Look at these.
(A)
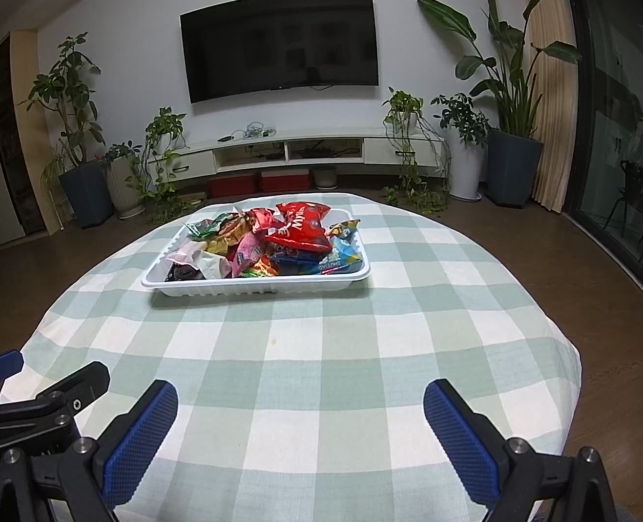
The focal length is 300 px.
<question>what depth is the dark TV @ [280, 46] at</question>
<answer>~1.67 metres</answer>
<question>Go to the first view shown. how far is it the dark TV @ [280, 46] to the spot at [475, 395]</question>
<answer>~2.21 metres</answer>
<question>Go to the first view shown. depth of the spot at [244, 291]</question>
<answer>~0.34 metres</answer>
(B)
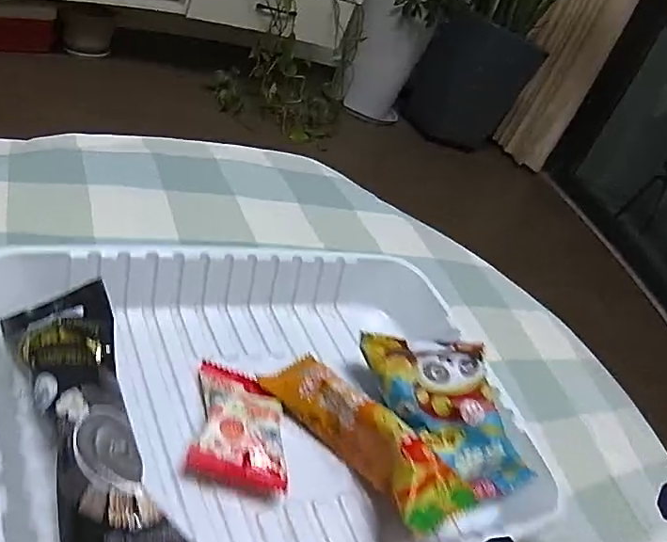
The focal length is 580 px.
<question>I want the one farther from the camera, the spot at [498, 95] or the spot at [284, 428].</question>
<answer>the spot at [498, 95]</answer>
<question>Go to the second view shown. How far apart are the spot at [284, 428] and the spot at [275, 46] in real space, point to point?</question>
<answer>~1.67 metres</answer>
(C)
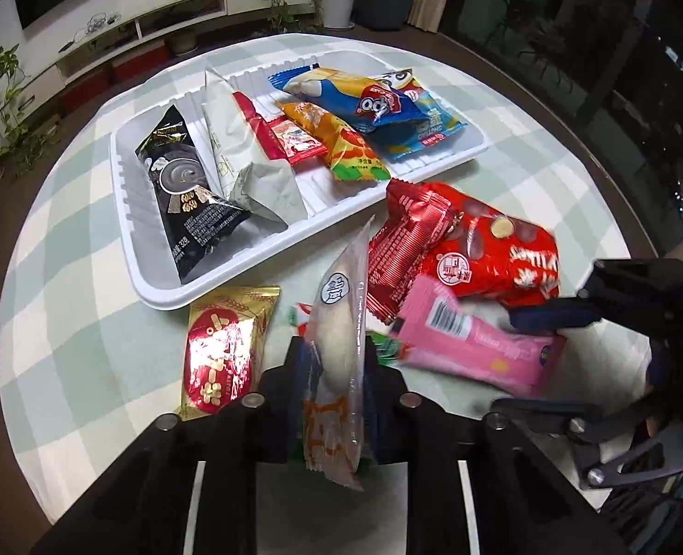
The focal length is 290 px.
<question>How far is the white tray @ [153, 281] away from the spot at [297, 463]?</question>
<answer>~0.12 metres</answer>
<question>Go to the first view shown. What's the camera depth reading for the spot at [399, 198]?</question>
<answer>~1.89 metres</answer>
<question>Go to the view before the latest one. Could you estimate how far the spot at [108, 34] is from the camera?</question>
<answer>~1.66 metres</answer>
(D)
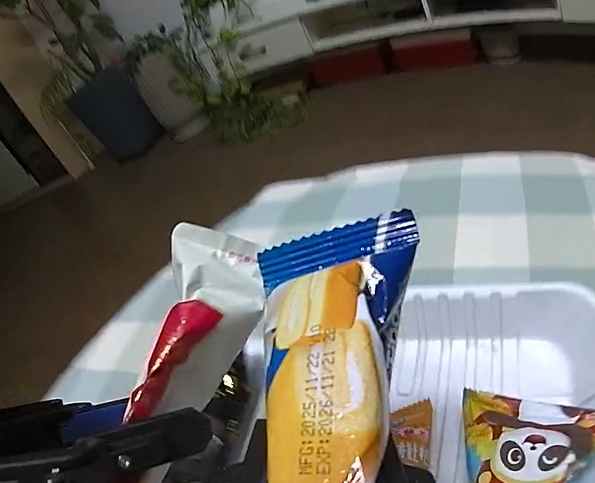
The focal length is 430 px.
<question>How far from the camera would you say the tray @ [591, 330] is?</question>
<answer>~0.18 metres</answer>
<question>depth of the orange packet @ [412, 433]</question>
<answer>~0.20 metres</answer>
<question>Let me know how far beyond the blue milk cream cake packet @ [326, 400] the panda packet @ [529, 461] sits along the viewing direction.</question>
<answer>~0.05 metres</answer>
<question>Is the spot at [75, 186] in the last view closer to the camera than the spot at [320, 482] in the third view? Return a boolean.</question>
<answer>false</answer>
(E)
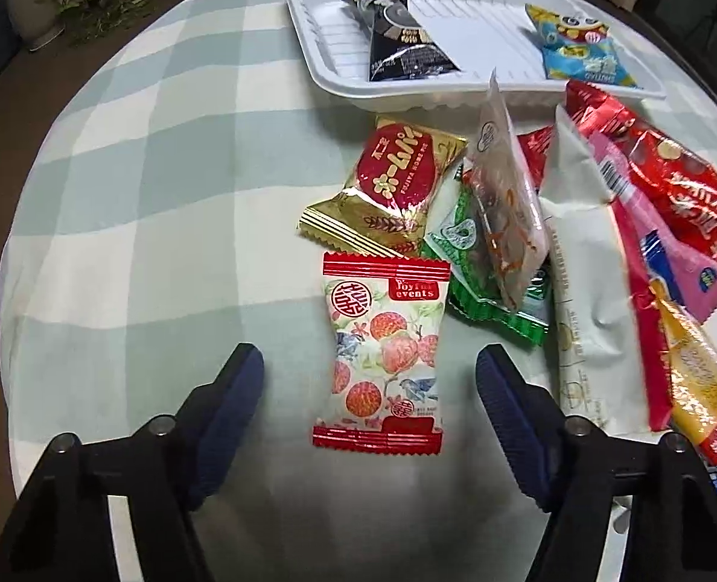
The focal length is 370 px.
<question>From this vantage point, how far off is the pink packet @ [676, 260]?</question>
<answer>~0.13 metres</answer>
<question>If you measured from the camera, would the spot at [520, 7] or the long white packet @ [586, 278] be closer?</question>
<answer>the long white packet @ [586, 278]</answer>
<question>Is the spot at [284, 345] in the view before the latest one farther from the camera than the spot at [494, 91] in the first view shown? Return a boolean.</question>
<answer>false</answer>
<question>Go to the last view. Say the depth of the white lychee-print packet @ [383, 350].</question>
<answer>~0.12 metres</answer>
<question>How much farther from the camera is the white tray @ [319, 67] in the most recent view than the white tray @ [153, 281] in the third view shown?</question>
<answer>0.04 metres</answer>
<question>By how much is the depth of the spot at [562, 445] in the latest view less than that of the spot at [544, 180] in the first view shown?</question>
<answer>1.76 metres</answer>
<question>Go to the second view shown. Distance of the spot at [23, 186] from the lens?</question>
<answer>~0.34 metres</answer>
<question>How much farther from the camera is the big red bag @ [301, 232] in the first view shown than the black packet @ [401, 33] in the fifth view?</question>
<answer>0.17 metres</answer>
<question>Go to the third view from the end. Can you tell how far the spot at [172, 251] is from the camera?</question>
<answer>~0.14 metres</answer>
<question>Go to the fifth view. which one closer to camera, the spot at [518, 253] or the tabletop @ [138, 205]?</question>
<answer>the spot at [518, 253]</answer>
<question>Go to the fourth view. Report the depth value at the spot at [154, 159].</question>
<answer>~2.15 metres</answer>
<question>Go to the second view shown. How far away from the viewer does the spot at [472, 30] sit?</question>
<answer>~1.89 metres</answer>
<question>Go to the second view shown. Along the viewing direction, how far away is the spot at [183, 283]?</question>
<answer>~0.31 metres</answer>
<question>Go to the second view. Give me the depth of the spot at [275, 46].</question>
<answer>~1.74 metres</answer>
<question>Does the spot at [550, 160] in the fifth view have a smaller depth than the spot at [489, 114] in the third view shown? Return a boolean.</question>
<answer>true</answer>
